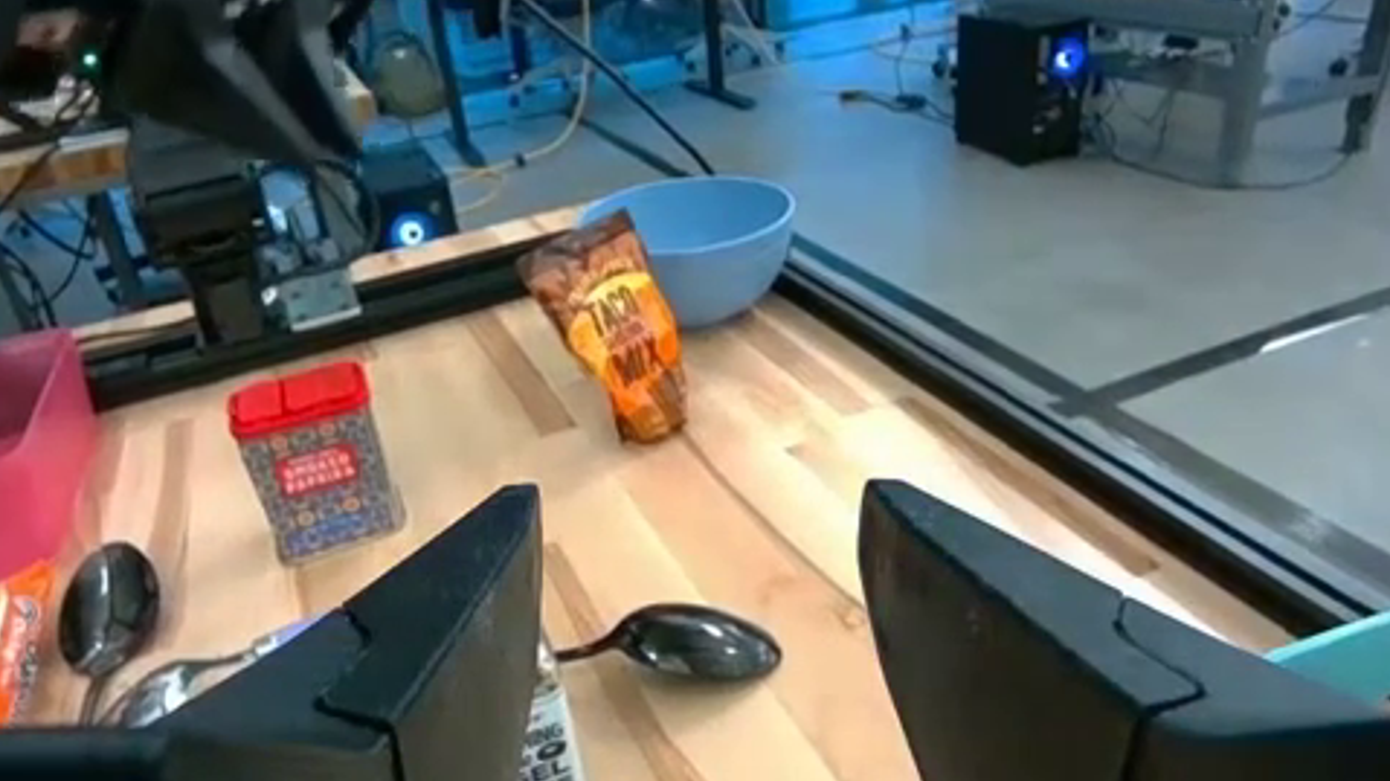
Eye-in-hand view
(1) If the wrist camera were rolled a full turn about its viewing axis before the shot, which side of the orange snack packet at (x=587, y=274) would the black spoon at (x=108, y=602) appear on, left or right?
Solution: Left.
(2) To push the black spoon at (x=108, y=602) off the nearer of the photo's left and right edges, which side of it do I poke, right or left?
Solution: Right.
